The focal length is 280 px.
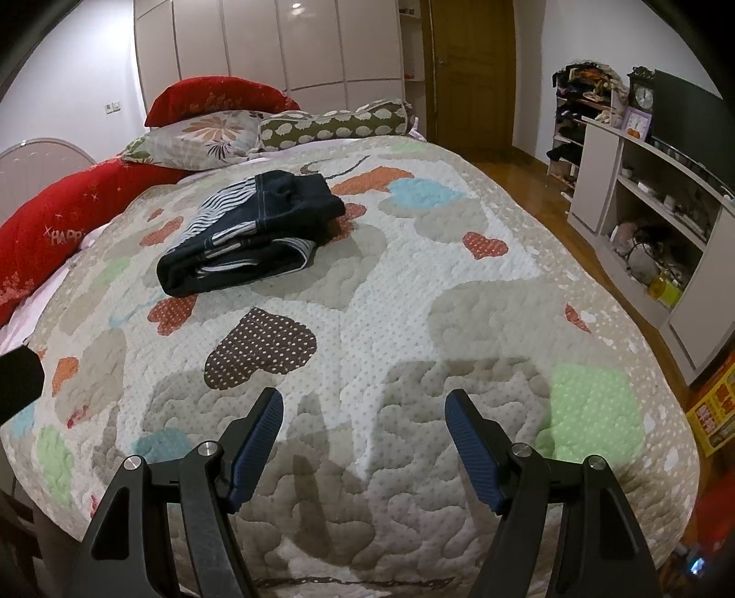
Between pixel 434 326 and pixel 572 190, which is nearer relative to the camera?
pixel 434 326

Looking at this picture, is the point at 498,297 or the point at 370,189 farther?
the point at 370,189

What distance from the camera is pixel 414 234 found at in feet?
0.848

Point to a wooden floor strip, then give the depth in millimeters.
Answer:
(528, 184), 1768 millimeters

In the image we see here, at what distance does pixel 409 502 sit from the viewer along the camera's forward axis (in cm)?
10.9

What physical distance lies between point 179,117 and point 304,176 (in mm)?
750

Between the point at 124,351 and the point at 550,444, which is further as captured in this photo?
the point at 124,351

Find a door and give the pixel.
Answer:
(473, 69)

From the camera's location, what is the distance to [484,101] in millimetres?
1983

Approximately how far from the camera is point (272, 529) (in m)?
0.101

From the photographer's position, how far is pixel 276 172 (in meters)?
0.282

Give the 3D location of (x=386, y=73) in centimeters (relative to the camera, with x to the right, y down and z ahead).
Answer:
(17.0, -176.0, 147.9)

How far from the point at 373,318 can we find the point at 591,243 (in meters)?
1.590

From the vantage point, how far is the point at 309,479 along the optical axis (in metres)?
0.117

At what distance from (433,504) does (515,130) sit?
3.363 metres

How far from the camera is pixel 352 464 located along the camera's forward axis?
0.121 m

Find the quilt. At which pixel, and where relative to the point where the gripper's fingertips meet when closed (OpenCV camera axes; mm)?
(414, 322), offset (32, -33, 53)

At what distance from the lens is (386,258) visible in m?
0.236

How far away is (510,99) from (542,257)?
3.063 metres

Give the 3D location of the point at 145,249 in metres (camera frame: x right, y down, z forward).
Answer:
(-0.336, -0.104, 0.332)
